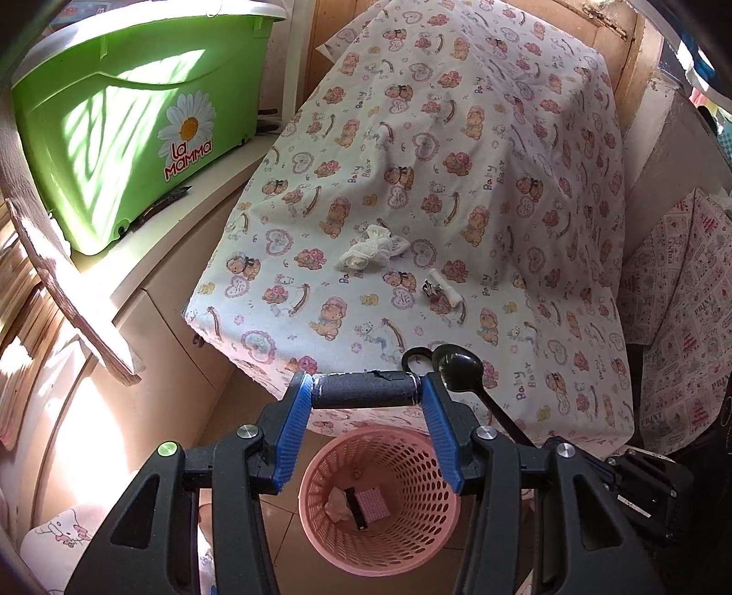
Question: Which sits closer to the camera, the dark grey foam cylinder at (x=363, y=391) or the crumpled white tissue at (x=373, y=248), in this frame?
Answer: The dark grey foam cylinder.

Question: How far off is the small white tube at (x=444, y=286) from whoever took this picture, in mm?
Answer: 297 millimeters.

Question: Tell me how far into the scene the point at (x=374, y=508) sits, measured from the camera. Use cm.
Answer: 47.1 centimeters.

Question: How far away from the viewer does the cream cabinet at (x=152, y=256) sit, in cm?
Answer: 25.6 centimeters.

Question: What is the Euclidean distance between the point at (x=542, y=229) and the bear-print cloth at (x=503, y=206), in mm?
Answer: 74 millimeters.

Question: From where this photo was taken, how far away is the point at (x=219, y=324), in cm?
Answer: 23.3 centimeters.

